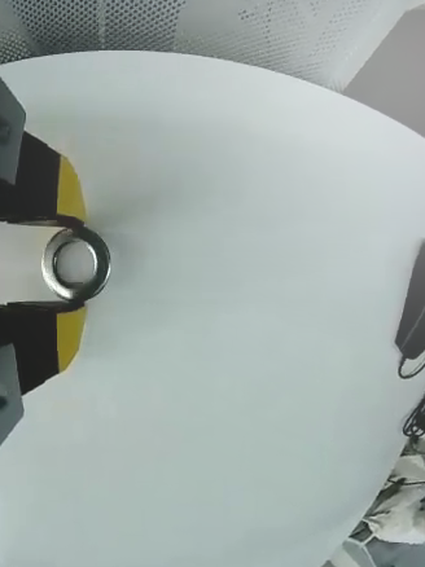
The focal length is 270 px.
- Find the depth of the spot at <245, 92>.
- 13.6 centimeters
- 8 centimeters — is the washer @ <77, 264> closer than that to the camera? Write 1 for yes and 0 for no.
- 0
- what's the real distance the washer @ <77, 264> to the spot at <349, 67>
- 22.8 centimeters
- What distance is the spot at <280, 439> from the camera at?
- 18.7 centimeters
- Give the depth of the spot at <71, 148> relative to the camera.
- 11.5 centimeters
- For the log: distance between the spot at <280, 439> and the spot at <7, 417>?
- 19.4 centimeters
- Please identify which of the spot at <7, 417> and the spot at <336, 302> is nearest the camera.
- The spot at <7, 417>
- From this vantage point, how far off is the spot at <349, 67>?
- 13.8 centimeters
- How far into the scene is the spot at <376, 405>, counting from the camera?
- 22.3 centimeters
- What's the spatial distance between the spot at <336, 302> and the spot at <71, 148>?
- 19.1 centimeters
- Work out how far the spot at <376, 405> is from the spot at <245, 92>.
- 29.7 centimeters
